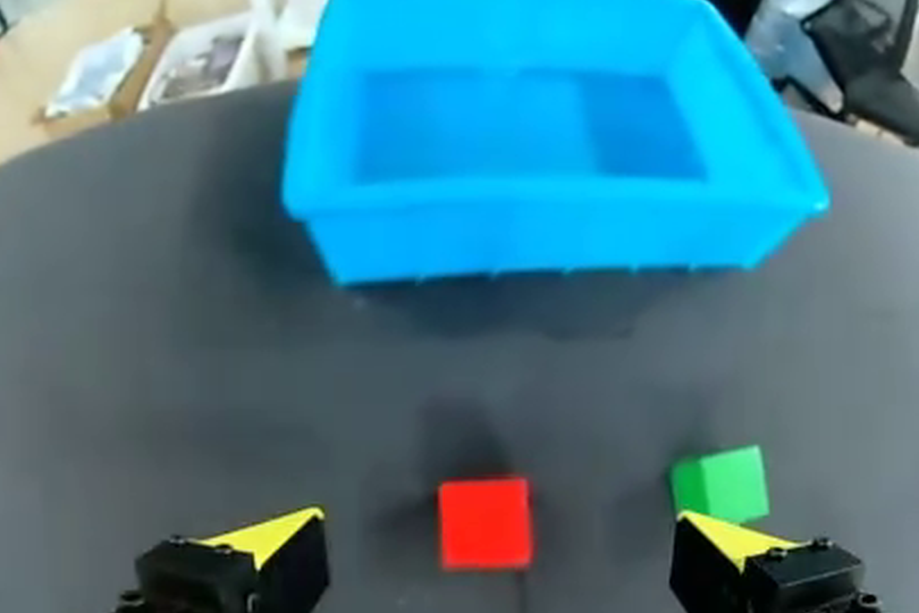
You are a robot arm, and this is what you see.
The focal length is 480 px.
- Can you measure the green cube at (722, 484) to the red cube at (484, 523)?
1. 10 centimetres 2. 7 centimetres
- 1.
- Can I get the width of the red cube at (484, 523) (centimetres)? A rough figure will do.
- 3 centimetres.
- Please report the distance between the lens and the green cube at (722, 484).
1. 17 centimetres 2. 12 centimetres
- 1.
